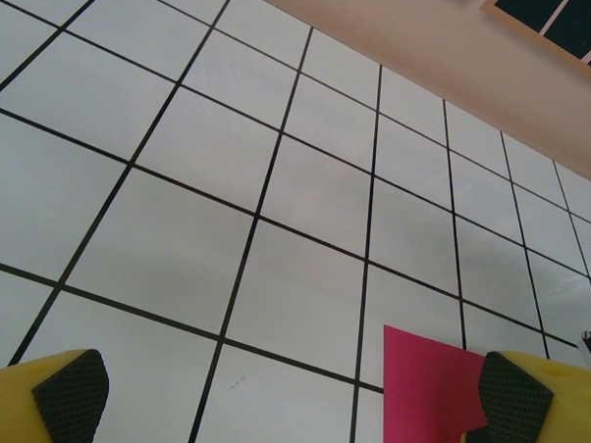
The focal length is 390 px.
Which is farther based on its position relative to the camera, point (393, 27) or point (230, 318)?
point (393, 27)

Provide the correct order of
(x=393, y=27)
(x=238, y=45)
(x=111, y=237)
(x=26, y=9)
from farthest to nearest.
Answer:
(x=393, y=27)
(x=238, y=45)
(x=26, y=9)
(x=111, y=237)

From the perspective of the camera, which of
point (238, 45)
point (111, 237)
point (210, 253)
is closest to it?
point (111, 237)

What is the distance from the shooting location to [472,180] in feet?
1.490

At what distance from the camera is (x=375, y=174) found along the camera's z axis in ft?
1.265

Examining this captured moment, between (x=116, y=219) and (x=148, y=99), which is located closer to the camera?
(x=116, y=219)

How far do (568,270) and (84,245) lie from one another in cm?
49.1

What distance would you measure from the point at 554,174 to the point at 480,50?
20.7cm

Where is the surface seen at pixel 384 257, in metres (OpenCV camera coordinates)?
(0.076, 0.031, 0.335)

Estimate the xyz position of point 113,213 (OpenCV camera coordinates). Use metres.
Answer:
(-0.120, -0.005, 0.253)

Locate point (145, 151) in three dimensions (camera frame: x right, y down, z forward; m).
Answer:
(-0.112, -0.052, 0.288)

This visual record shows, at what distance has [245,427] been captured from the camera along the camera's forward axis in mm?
221

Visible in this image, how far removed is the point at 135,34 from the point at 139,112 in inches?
3.67

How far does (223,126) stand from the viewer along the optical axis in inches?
13.12

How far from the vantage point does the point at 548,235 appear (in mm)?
463

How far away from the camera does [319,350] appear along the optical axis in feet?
0.873

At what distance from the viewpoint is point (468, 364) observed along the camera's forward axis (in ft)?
1.034

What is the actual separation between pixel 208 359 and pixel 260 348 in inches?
1.36

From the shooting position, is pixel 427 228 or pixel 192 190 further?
pixel 427 228

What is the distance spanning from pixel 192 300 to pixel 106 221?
7.6 centimetres

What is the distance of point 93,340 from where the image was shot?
0.212m

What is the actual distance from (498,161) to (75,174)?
0.479m

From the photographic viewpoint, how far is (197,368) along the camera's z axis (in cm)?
22.7
